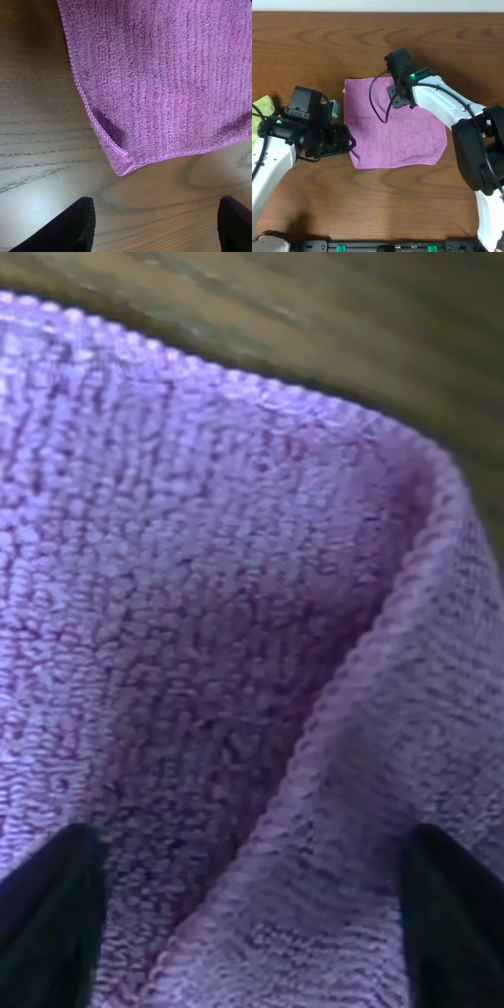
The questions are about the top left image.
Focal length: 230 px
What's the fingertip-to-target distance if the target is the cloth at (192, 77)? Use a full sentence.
From the end effector fingertips to the cloth at (192, 77) it is 5.8in.
